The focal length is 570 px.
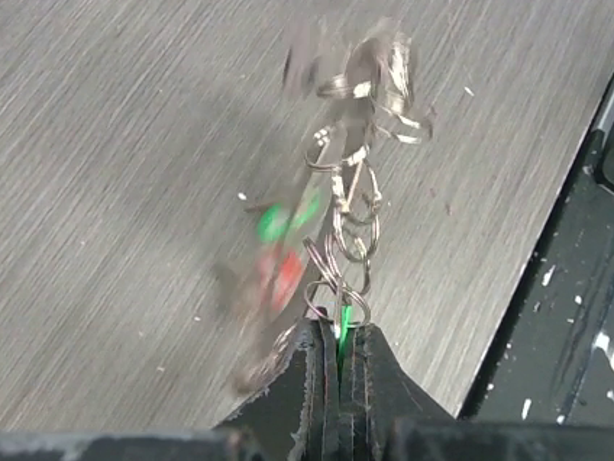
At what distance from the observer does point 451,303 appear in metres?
0.372

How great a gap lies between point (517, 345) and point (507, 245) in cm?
7.0

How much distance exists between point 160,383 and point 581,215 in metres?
0.314

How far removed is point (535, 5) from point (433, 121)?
0.144 m

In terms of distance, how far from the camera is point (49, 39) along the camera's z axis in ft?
1.193

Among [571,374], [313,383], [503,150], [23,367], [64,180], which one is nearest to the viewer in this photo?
[313,383]

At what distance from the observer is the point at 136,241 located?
0.343 meters

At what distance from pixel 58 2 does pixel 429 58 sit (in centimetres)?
24.7

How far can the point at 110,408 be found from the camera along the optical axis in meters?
0.318

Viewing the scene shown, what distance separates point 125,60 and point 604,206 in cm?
35.1

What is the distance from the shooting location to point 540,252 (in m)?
0.397

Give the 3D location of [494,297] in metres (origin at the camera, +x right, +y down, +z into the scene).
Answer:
(0.128, 0.046, 0.379)

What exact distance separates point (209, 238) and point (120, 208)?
54mm

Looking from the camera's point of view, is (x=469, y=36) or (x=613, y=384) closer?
(x=613, y=384)

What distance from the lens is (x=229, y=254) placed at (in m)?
0.352

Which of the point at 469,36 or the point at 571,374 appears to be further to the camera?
the point at 469,36

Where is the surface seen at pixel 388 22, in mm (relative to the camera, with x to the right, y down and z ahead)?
(60, -150, 415)

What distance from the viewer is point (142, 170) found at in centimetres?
35.4

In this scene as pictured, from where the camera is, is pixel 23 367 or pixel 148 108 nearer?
pixel 23 367

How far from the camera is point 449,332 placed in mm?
366

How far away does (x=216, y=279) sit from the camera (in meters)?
0.346

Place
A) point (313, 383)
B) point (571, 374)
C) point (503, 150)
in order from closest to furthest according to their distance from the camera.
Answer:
point (313, 383) → point (571, 374) → point (503, 150)

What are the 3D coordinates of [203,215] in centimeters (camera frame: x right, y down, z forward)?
(-6.2, -0.9, 35.5)
